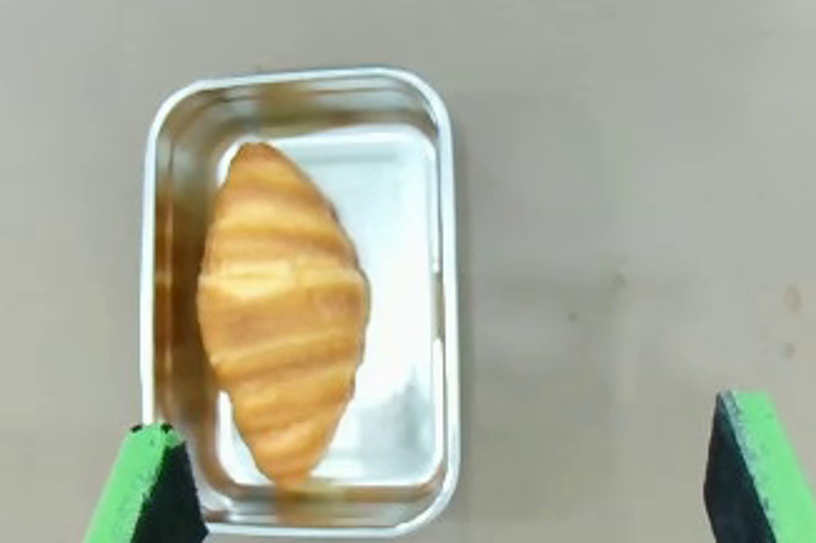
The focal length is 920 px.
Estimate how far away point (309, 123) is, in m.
0.397
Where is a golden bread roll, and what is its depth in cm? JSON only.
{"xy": [281, 289], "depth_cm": 35.7}
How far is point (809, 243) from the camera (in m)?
0.381
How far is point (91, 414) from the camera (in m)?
0.410
